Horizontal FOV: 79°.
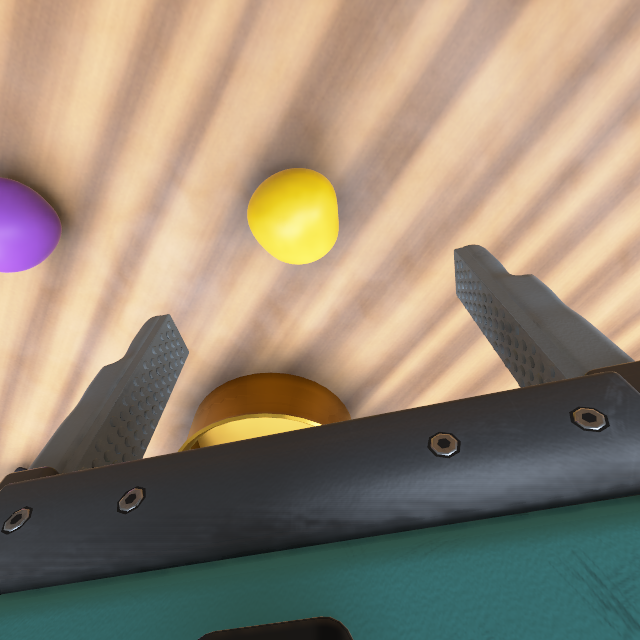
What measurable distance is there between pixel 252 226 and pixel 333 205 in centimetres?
4.1

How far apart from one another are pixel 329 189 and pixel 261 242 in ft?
0.139

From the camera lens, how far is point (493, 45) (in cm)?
18.3

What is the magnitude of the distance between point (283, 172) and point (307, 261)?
4.5 centimetres

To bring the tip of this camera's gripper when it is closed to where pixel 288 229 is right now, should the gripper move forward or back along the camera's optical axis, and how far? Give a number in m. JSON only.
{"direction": "forward", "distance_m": 0.027}

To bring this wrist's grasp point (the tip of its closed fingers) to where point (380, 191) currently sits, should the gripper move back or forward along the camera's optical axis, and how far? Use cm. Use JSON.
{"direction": "forward", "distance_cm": 6.5}

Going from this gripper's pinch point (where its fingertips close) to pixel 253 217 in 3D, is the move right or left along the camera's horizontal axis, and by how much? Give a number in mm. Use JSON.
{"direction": "left", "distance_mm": 29}

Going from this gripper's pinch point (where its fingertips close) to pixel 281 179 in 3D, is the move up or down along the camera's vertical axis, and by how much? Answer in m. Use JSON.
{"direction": "up", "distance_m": 0.060}

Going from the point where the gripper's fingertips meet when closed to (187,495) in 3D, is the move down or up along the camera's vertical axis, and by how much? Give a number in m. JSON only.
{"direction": "down", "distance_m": 0.034}

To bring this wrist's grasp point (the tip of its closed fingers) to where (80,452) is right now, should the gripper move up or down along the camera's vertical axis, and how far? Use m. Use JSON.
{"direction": "down", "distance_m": 0.039}

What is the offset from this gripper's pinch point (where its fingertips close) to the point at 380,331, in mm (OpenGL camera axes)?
(45, -14, -115)

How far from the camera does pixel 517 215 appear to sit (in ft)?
0.744

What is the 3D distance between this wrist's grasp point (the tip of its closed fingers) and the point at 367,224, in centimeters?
9.5

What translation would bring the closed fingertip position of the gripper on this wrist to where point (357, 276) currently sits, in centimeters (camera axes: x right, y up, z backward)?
(2.7, 2.1, -9.2)

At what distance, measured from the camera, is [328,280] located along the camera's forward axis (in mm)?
245

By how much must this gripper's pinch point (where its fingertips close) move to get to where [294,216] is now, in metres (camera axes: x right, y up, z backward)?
(-0.009, 0.041, -0.025)

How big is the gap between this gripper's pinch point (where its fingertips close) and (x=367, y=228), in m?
0.095

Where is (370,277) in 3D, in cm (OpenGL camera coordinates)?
(3.2, 2.7, -24.5)

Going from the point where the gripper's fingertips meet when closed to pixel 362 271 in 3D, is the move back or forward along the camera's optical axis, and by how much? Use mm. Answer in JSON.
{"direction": "forward", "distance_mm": 90}

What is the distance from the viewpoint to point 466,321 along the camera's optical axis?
26.5cm
